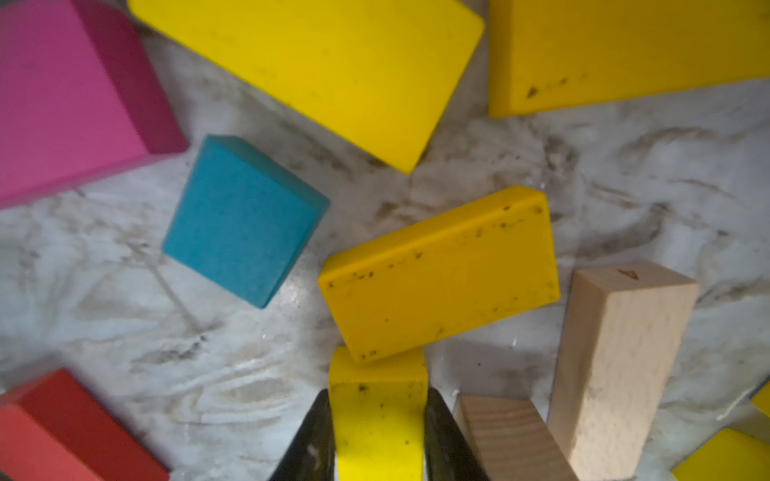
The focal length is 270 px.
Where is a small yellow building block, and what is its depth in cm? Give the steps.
Pixel: (378, 393)
Edges: (332, 414), (424, 414)
Apparent size = 424 - 332 = 92 px
Real size: about 2.8 cm
Distance from the camera = focal length * real size / apparent size = 270 * 2.8 / 92 = 8.2 cm
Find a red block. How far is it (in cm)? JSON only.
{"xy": [62, 439], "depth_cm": 8.8}
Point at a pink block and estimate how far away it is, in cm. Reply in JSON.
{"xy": [86, 116], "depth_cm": 5.5}
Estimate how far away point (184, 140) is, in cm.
6.9
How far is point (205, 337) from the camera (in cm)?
9.1
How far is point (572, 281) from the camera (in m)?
0.084
